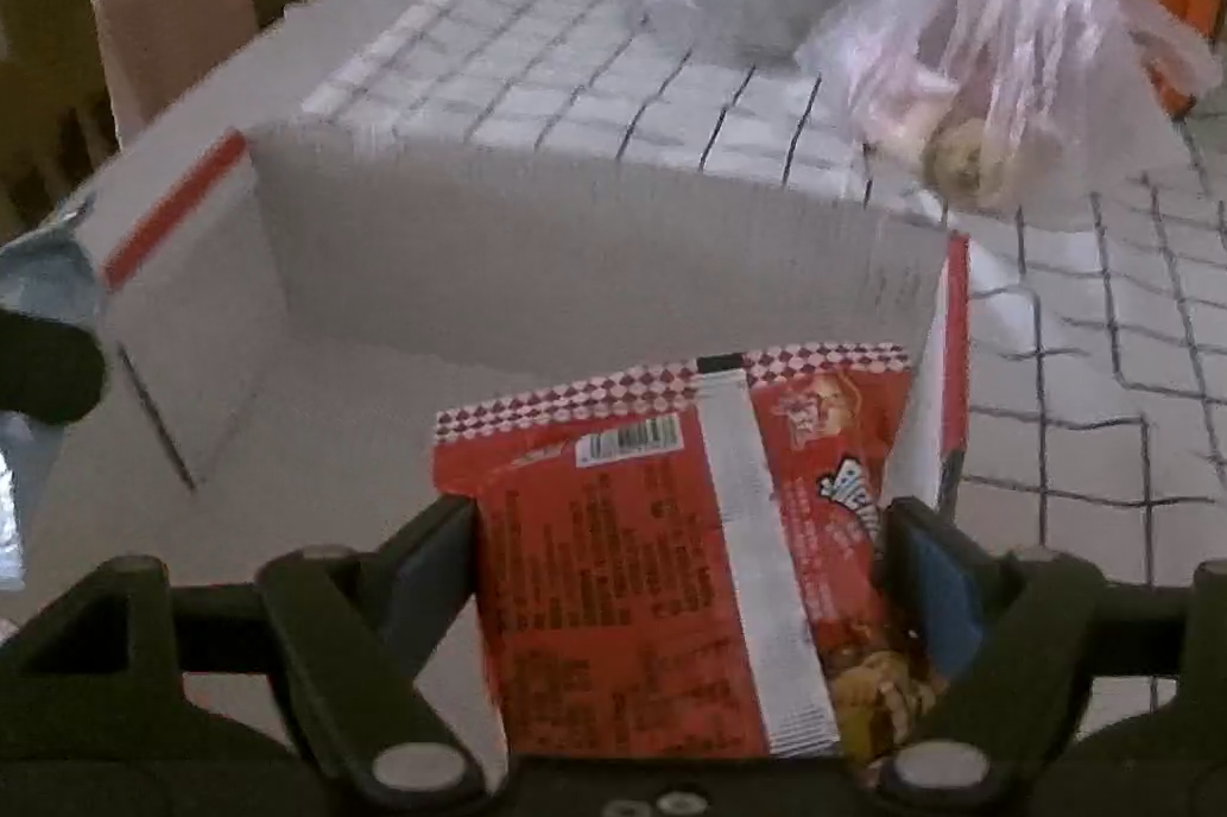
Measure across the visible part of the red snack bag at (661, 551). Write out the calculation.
Actual size ≈ 5.9 cm
Edge pixels: (479, 551), (876, 551)
Size in pixels = 876 − 479 = 397 px
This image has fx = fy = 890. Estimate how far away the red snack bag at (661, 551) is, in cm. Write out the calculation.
Depth = focal length × actual size ÷ size in pixels = 890 × 5.9 ÷ 397 = 13.2 cm
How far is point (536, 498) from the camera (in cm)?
13.1
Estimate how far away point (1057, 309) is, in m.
0.414
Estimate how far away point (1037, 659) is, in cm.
7.0
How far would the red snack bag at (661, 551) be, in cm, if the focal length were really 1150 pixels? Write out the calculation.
Depth = focal length × actual size ÷ size in pixels = 1150 × 5.9 ÷ 397 = 17.1 cm
